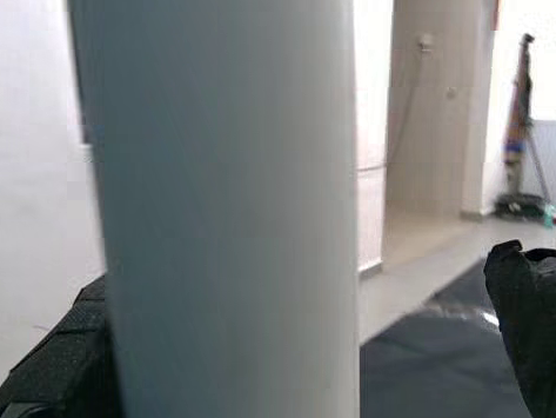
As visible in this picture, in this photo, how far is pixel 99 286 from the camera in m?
0.084

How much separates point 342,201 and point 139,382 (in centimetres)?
3.6

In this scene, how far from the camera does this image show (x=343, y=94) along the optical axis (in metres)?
0.056

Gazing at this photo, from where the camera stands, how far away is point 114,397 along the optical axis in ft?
0.223

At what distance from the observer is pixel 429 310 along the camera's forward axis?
0.625 metres

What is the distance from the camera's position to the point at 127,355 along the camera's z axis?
6.3 centimetres

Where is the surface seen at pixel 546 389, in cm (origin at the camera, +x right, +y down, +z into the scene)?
(4.4, 2.9, 7.5)

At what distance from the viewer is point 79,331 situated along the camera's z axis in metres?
0.072

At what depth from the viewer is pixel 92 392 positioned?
0.213 ft

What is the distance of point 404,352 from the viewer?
0.528 m

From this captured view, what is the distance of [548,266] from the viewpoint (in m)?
0.083

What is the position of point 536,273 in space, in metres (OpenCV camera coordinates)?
(0.046, 0.011, 0.081)

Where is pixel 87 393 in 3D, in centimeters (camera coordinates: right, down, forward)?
(-2.6, 2.5, 6.4)
